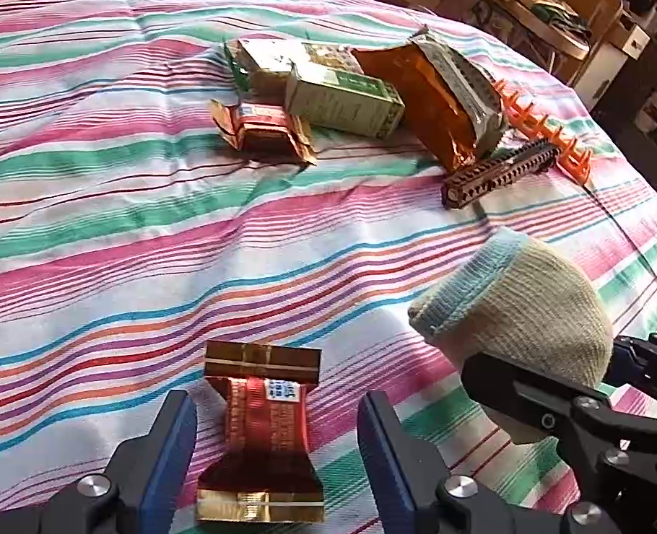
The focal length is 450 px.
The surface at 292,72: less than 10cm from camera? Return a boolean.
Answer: False
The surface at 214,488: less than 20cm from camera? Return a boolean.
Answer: True
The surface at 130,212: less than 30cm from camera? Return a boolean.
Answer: True
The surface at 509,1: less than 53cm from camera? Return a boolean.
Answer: False
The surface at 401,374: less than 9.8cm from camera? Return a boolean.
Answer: False
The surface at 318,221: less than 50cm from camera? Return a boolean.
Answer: True
